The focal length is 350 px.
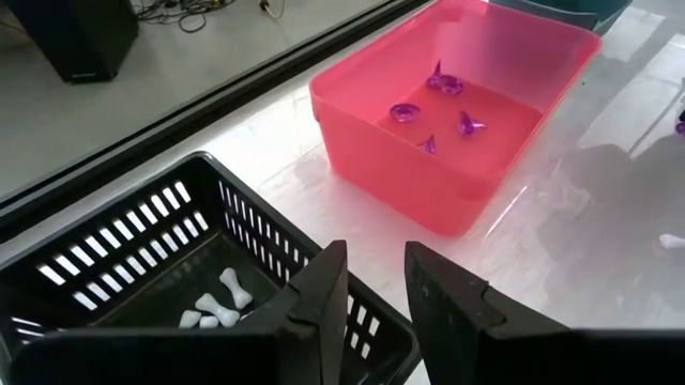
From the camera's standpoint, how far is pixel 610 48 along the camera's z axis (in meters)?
0.356

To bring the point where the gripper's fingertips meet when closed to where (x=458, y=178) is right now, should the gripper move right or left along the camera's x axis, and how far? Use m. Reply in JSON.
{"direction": "right", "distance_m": 0.044}

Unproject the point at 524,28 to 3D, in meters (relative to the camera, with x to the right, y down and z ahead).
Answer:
(0.140, -0.131, 0.269)

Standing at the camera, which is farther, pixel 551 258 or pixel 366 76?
pixel 366 76

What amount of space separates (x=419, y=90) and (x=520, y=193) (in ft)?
0.425

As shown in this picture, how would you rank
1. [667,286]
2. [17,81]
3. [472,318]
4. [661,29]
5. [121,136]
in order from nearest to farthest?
[472,318]
[667,286]
[121,136]
[661,29]
[17,81]

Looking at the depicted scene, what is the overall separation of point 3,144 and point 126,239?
6.624 ft

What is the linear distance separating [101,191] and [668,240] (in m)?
0.377

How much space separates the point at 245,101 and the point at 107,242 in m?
0.175

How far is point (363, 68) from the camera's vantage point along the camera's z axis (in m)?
0.245

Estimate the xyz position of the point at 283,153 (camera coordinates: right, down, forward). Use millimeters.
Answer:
(-48, -33, 268)

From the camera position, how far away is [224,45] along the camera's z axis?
210.4 centimetres

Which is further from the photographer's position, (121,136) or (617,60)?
(617,60)

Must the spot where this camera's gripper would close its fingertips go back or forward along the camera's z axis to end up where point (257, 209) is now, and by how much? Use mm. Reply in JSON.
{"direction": "forward", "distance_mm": 59}

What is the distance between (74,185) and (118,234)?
0.098 m

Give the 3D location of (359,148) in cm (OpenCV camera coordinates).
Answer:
(0.8, -2.8, 20.7)

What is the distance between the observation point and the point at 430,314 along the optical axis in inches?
3.25

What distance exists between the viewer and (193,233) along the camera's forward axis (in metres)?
0.208

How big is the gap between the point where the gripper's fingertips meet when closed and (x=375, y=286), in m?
0.094

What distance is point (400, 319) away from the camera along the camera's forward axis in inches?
5.15

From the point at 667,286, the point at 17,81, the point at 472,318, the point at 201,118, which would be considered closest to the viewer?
the point at 472,318

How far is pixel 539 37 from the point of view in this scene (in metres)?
0.265

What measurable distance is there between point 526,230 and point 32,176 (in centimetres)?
188.0

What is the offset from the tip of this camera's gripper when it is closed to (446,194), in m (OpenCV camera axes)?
(0.043, -0.020, 0.072)

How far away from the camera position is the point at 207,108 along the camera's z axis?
28.6 centimetres

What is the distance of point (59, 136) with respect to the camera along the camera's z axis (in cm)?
159.8

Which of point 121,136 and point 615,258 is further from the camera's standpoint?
point 121,136
